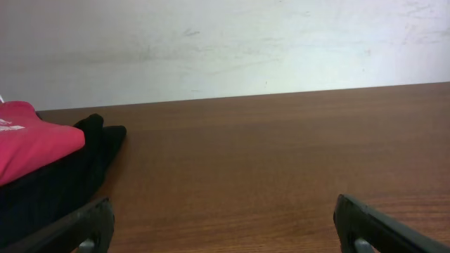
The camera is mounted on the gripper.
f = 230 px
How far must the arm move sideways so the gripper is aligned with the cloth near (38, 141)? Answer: Left: 242 millimetres.
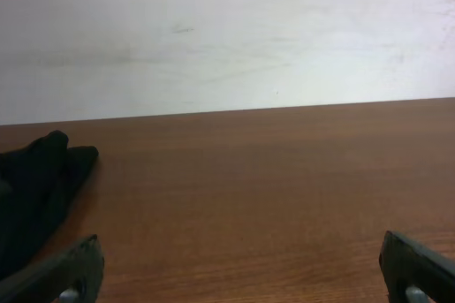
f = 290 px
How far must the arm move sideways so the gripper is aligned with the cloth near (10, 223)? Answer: Left: 230 millimetres.
